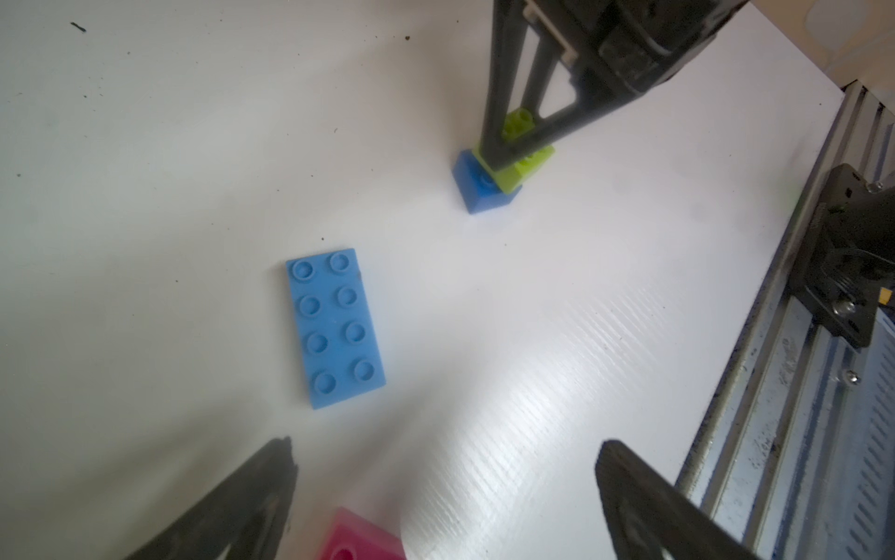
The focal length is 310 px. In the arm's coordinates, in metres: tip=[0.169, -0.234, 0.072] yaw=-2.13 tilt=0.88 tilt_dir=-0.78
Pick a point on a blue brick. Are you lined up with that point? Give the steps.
Blue brick: pixel (337, 339)
Spot straight below the gripper: (413, 439)
Error right in the image ≈ -0.038 m
Error up in the image ≈ 0.040 m
Image right, in the arm's axes = (cos(yaw), sin(yaw)) = (cos(-2.13), sin(-2.13)) = (-0.531, -0.848)
Image up, in the arm's axes = (-sin(yaw), cos(yaw)) = (0.848, -0.531)
Move = error right × image right + error up × image up = -0.038 × (-0.531, -0.848) + 0.040 × (0.848, -0.531) = (0.054, 0.011) m
Goal = tip + move = (0.169, -0.234) + (0.054, 0.011) = (0.223, -0.223) m
Distance to move = √(0.054² + 0.011²) = 0.055 m
Lined up (within 0.02 m)? 0.055 ≥ 0.02, so no
